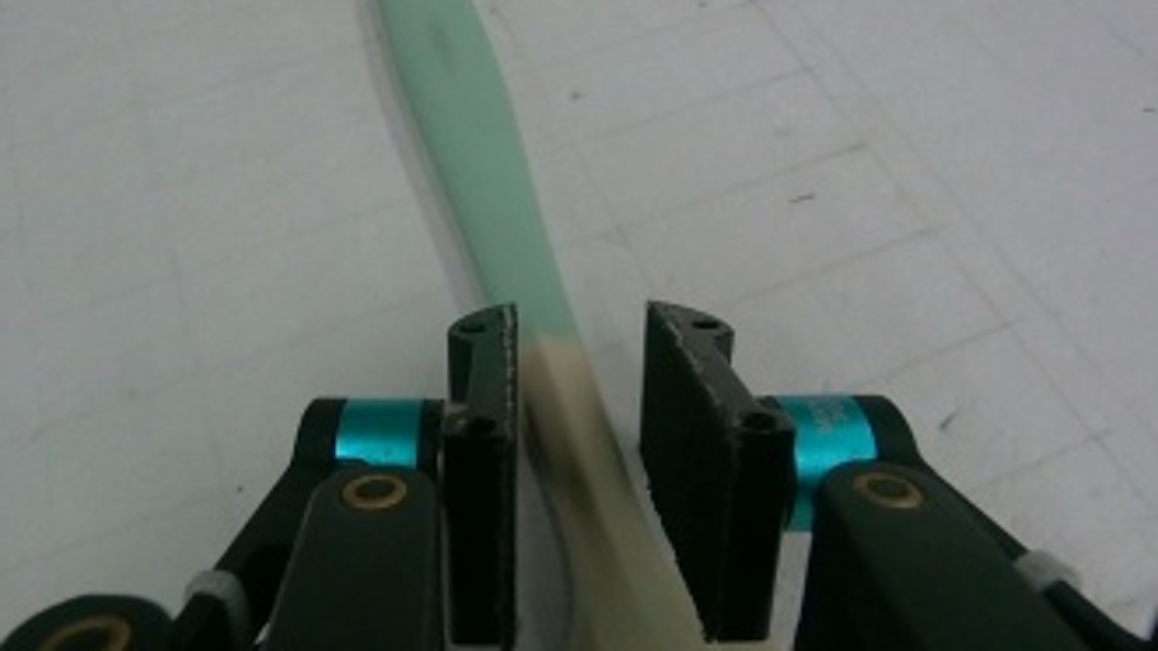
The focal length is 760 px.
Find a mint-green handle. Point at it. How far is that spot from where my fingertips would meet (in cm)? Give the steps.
Where the fingertips would meet: at (562, 386), depth ≈ 11.2 cm
Mint-green handle: at (435, 29), depth ≈ 14.5 cm
Forward = object depth - fingertip depth = 14.5 - 11.2 = 3.3 cm
Right of the fingertips ≈ -2.2 cm
Down from the fingertips ≈ -6.6 cm
Total distance = √(forward² + right² + down²) = √(3.3² + (-2.2)² + (-6.6)²) = 7.7 cm
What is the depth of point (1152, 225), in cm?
12.2
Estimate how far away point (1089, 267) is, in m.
0.12
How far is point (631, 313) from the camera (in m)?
0.12
